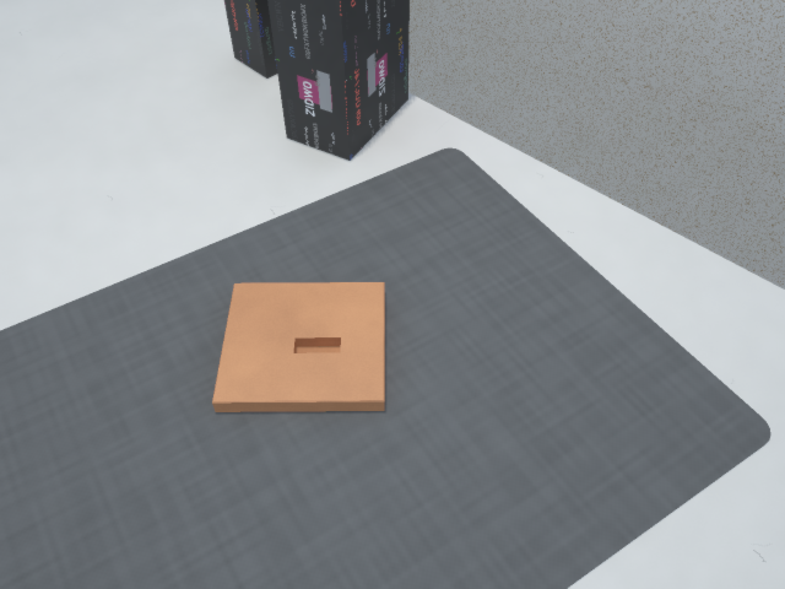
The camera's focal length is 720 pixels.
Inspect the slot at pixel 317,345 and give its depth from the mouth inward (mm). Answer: 7
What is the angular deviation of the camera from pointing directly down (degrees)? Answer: 41
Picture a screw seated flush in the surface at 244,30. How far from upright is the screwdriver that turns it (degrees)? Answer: 90
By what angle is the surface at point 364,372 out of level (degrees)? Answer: 0
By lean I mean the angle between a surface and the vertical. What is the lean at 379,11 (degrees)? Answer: 0
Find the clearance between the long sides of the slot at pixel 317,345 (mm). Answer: 9
